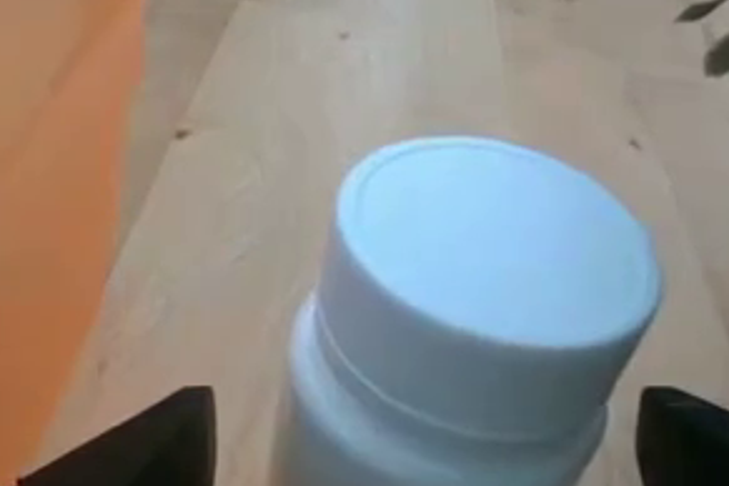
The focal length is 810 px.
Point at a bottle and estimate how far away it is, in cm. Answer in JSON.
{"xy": [477, 311], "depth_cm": 7.9}
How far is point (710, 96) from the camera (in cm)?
29.7
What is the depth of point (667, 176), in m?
0.249
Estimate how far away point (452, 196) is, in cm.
9.1
